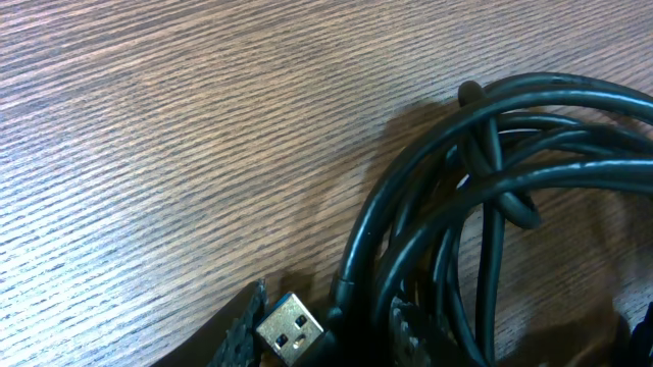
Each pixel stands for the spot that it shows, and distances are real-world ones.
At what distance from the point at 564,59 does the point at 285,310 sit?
0.144 m

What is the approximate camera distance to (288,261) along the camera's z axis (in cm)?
10.2

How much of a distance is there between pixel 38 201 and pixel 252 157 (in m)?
0.059

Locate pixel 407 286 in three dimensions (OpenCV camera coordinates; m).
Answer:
(0.026, 0.033, 0.105)

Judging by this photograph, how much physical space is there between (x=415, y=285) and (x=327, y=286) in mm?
29

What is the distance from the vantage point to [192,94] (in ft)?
0.334

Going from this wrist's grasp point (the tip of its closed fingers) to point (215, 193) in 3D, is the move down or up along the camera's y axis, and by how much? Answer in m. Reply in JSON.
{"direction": "up", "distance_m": 0.031}

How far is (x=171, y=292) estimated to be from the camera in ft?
0.310

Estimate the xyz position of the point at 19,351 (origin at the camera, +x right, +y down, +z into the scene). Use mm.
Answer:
(-80, 43, 86)

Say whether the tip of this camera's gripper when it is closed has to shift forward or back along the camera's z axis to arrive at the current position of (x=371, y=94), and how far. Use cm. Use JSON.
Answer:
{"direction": "forward", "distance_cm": 1.9}

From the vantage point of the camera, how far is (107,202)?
9.4 centimetres

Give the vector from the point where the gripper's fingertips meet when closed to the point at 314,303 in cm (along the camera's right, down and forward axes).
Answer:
(-0.3, 0.3, 0.7)

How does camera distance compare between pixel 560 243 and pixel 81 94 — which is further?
pixel 560 243

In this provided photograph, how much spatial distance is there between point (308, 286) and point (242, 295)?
0.082 ft

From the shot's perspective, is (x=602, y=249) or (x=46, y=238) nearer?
(x=46, y=238)

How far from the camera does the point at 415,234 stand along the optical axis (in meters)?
0.085

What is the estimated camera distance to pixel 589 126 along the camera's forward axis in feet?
0.329

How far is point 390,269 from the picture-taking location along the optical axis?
3.30 inches

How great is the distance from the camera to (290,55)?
109 mm

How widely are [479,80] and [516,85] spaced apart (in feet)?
0.055

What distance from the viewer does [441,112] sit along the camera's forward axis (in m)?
0.119

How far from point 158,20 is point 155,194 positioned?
5.4cm

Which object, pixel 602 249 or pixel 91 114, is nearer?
pixel 91 114

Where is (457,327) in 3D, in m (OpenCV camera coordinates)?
(0.040, 0.044, 0.101)

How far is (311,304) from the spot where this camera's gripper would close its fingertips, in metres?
0.008
